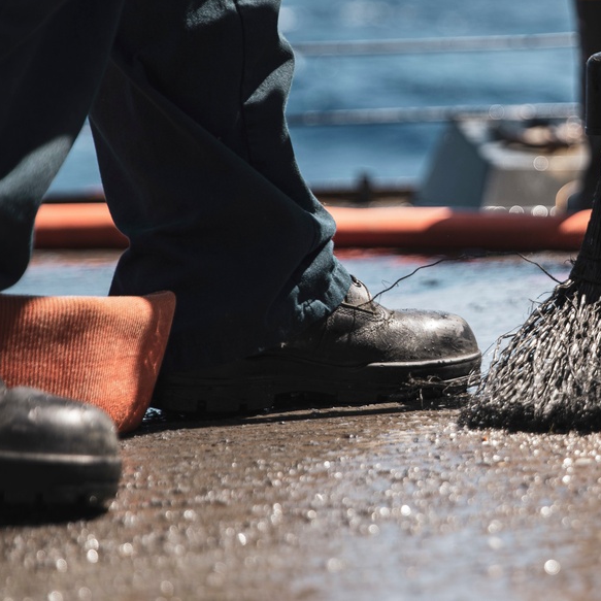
[request] If I'm looking through this camera, how far away is the work boot near (x=338, y=362)?
[reply] ~1.57m
[request] At what distance from the camera does the point at (x=412, y=334) appear?
[reply] ~1.61m
[request] does the boot sole near (x=308, y=384) exceed 0.9m in distance from the camera
[reply] yes
[request] Tell me how far into the scene the point at (x=186, y=244) sits, measured from the camera.
[reply] ~1.54m
